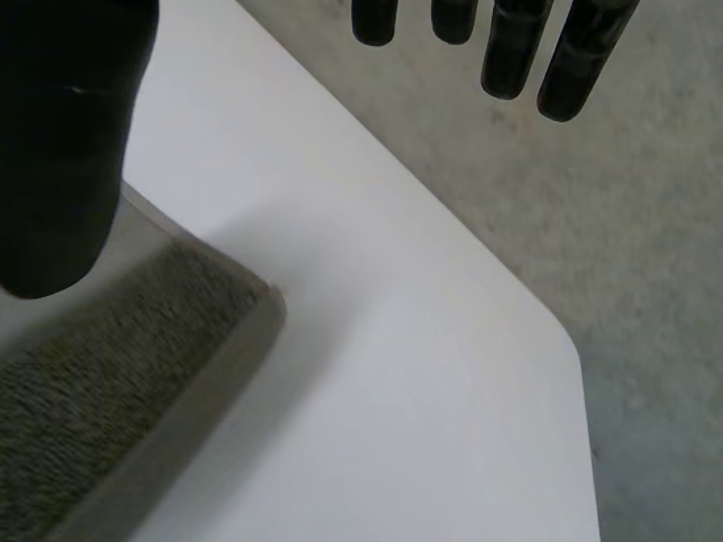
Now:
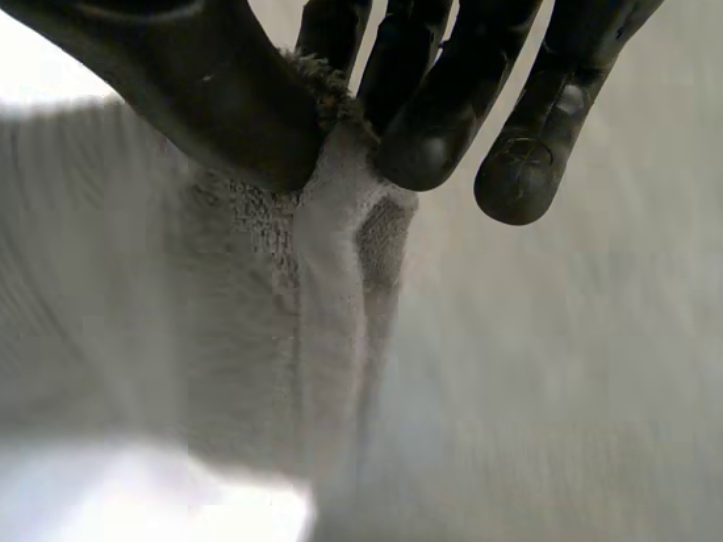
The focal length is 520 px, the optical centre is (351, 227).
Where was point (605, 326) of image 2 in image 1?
out of view
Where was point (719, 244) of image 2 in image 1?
out of view
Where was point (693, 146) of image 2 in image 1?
out of view
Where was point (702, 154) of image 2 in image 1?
out of view
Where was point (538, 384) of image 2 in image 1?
out of view
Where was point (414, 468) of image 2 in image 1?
[664, 520]
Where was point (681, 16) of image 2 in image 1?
out of view
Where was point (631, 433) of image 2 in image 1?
out of view
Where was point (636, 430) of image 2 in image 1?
out of view
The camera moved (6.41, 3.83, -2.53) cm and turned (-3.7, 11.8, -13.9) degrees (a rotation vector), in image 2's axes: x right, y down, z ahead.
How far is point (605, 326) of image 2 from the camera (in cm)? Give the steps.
Same point in image 1: out of view, so can't triangulate
Estimated depth ≈ 59.2 cm
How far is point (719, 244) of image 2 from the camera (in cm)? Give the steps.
Same point in image 1: out of view, so can't triangulate
Estimated depth ≈ 53.2 cm
